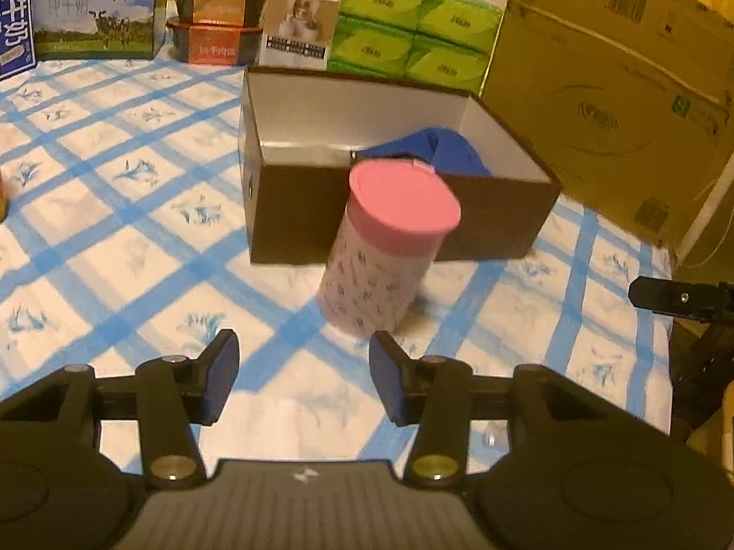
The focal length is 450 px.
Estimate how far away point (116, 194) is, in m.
0.47
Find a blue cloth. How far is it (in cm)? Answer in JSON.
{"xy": [448, 150], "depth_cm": 55.0}
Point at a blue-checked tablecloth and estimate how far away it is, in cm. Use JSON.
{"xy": [107, 235], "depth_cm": 42.3}
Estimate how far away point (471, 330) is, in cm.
40.1
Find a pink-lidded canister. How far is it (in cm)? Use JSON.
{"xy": [386, 249], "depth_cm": 31.7}
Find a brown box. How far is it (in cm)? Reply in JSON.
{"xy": [281, 205], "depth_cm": 38.1}
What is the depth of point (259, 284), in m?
0.41
